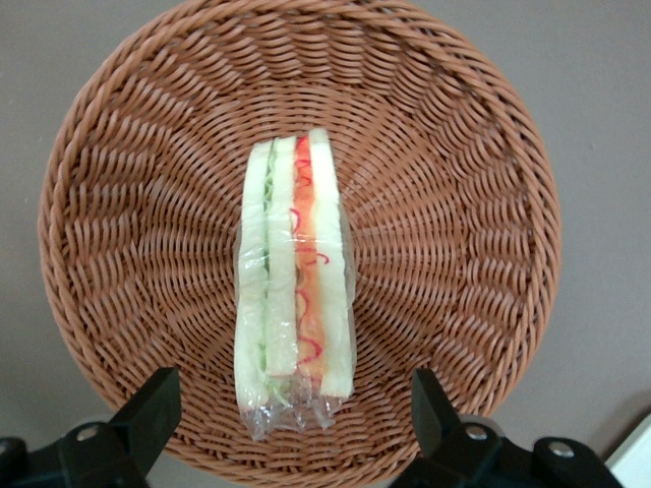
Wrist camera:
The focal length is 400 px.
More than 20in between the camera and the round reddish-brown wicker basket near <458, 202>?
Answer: no
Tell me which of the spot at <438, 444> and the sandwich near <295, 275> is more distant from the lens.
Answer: sandwich near <295, 275>
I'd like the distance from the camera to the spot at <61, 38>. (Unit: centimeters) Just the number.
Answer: 25.4
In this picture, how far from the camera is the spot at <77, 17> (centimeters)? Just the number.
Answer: 25.2
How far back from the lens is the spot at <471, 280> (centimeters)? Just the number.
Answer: 25.9
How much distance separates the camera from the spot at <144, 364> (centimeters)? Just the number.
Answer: 25.8
